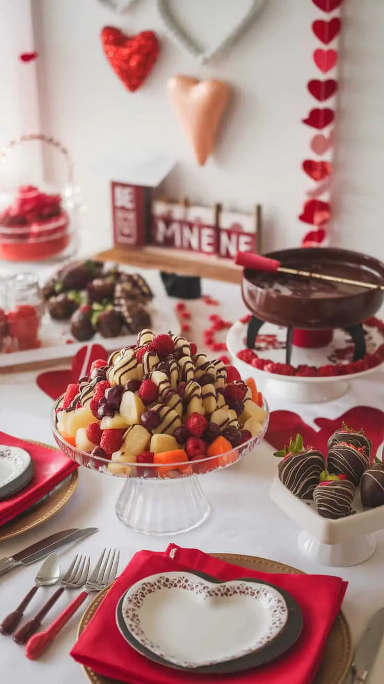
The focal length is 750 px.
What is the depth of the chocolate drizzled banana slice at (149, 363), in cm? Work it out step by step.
Edge pixels: (147, 350), (146, 377)
Physical span ~ 4.1 cm
Apparent span = sqrt((147 - 146)**2 + (377 - 350)**2) = 27 px
Distance from the camera = focal length * physical span / apparent span = 750 * 4.1 / 27 = 113.9 cm
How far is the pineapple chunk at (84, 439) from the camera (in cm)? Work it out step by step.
Edge pixels: (84, 428), (84, 452)
Physical span ~ 3.6 cm
Apparent span = 452 - 428 = 24 px
Distance from the camera = focal length * physical span / apparent span = 750 * 3.6 / 24 = 112.5 cm
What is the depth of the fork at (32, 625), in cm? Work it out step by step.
Edge pixels: (89, 557), (19, 645)
Physical span ~ 16.0 cm
Apparent span = sqrt((89 - 19)**2 + (645 - 557)**2) = 112 px
Distance from the camera = focal length * physical span / apparent span = 750 * 16.0 / 112 = 107.1 cm
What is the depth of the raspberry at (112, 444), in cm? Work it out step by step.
Edge pixels: (110, 428), (110, 457)
Physical span ~ 4.2 cm
Apparent span = 457 - 428 = 29 px
Distance from the camera = focal length * physical span / apparent span = 750 * 4.2 / 29 = 108.6 cm
